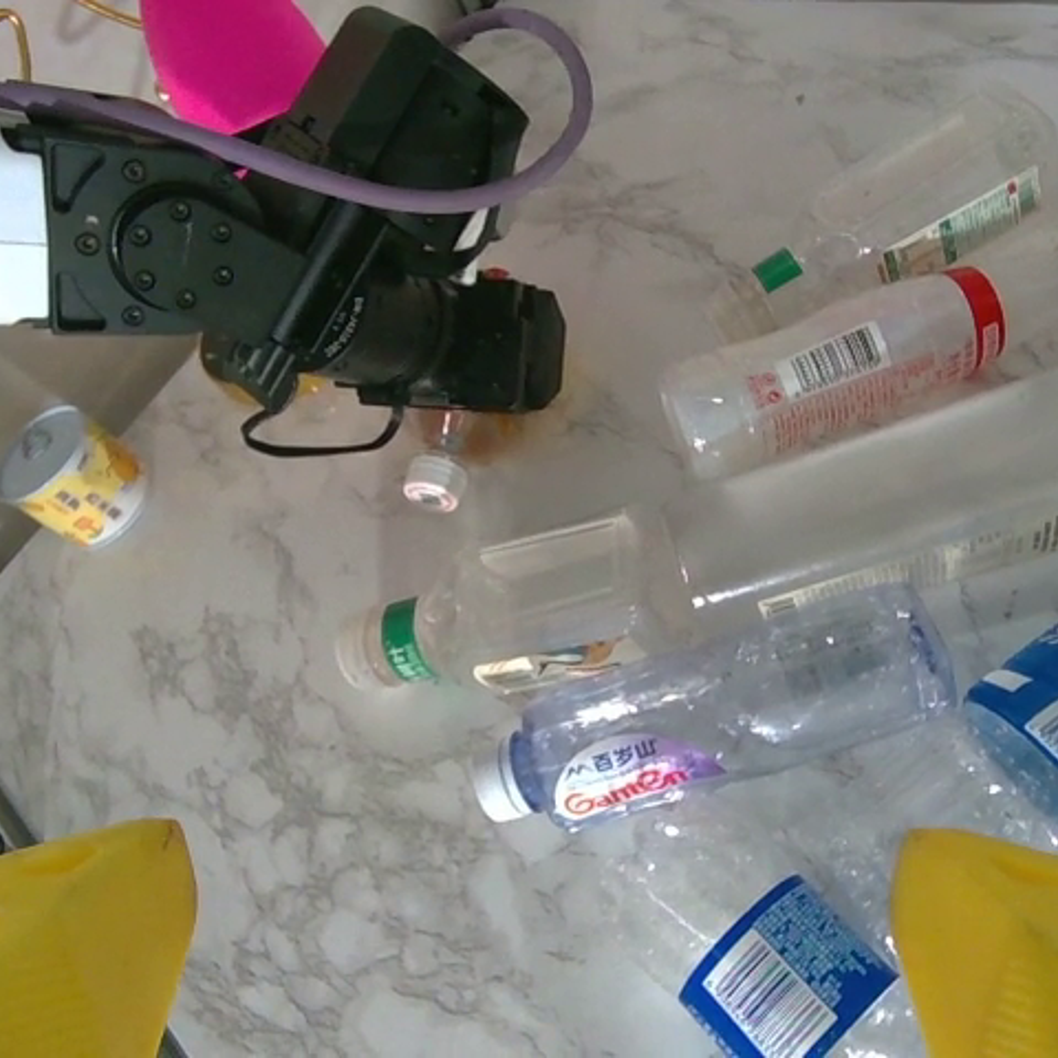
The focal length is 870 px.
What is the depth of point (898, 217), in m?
0.391
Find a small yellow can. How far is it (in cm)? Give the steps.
Location: (76, 474)
Opposite edges: (18, 441), (137, 516)
Apparent size = √((137 - 18)² + (516 - 441)²) = 141 px
True size ≈ 8.9 cm
Distance = focal length × true size / apparent size = 870 × 8.9 / 141 = 54.9 cm
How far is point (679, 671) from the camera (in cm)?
32.8
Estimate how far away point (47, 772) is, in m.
0.500
